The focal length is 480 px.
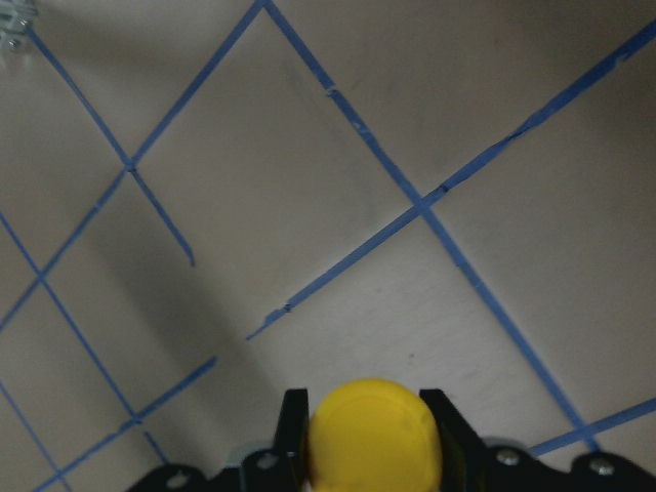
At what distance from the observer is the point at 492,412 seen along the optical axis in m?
0.440

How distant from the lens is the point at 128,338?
2.031 ft

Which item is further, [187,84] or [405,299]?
[187,84]

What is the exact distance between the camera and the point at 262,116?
1.523 feet

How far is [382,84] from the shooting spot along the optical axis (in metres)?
0.410

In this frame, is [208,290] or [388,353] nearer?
[388,353]

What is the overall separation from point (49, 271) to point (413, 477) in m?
0.664

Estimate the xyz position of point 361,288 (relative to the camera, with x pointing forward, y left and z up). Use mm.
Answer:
(465, -30, -41)

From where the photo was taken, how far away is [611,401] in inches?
15.59

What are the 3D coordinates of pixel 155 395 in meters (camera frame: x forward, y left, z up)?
(0.623, 0.229, -0.195)

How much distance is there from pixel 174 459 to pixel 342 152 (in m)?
0.475

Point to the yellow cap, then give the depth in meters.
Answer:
(373,436), 0.133 meters

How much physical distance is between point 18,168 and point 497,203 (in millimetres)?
602

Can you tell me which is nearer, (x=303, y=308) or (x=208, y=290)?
(x=303, y=308)

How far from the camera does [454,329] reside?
1.432ft

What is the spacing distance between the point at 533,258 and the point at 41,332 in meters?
0.669

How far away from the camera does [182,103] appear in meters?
0.498

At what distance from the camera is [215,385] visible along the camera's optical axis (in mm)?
575
